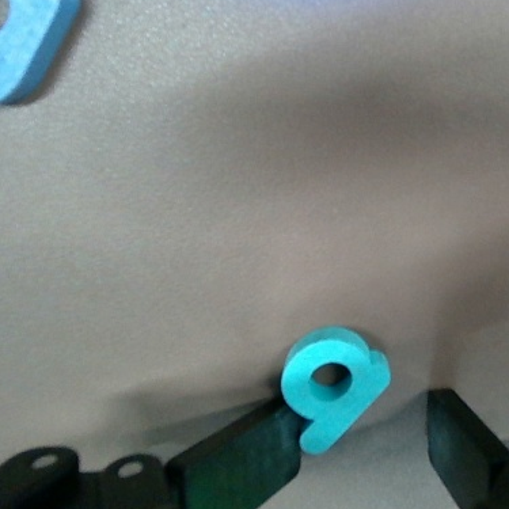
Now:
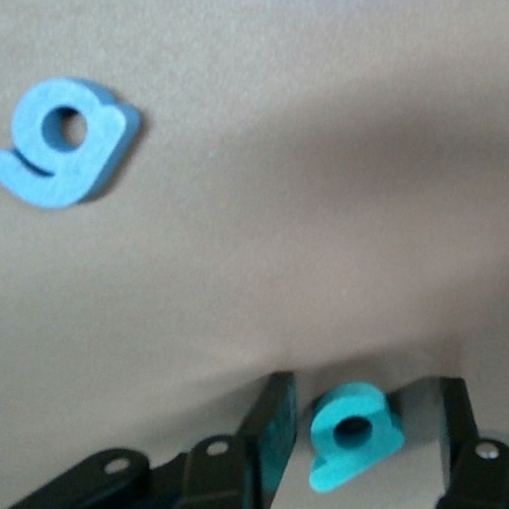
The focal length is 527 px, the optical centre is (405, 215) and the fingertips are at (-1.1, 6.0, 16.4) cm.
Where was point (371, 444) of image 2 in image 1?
[354, 391]
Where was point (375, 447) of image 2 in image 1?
[359, 392]
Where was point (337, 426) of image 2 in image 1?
[312, 374]
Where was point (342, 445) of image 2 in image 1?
[323, 398]
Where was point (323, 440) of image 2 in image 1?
[300, 395]
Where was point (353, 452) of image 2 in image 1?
[336, 403]
